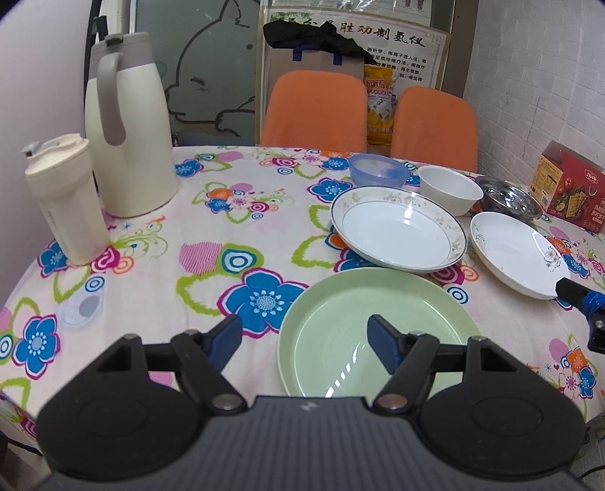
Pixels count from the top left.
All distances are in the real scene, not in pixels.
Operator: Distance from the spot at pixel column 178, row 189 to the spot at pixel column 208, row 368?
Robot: 41.1 centimeters
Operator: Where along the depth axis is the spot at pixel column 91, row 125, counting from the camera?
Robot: 25.2 centimeters
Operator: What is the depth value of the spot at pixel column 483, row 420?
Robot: 4.6 centimeters
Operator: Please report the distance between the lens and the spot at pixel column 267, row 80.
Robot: 118.3 centimeters
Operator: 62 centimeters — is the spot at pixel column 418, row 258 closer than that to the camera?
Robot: yes
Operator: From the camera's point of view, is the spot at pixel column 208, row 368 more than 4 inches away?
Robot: no
